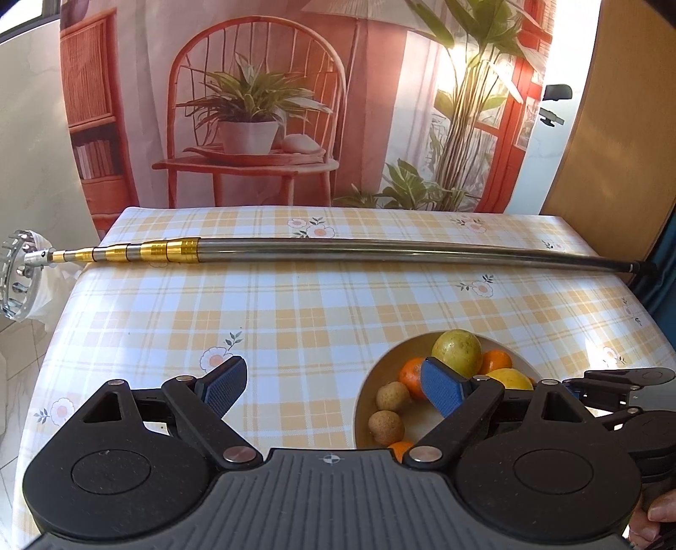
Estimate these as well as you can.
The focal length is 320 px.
Which has the lower depth value, the point at 199,42 or the point at 381,201?
=> the point at 199,42
Which has the lower depth value, the point at 403,247 or the point at 391,63?
=> the point at 403,247
Which has the lower depth value, the point at 242,301 or the point at 401,27?
=> the point at 242,301
Please give distance of the point at 403,247 from the point at 242,301.
=> 7.8 inches
At what distance from the camera does the point at 441,279 appear?
=> 14.9 inches
Tell me how far it is between the point at 391,63 and the point at 441,279.
=> 19.8 inches
